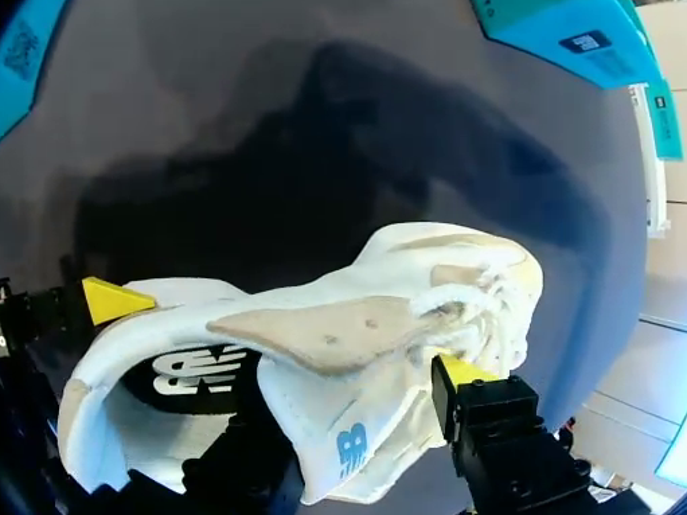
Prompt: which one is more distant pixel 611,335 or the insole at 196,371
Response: pixel 611,335

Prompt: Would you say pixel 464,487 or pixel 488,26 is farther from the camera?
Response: pixel 464,487

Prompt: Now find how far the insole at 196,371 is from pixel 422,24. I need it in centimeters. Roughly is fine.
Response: 28 cm

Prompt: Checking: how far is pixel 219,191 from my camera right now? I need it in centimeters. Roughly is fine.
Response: 15 cm

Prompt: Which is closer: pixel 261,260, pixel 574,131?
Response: pixel 261,260

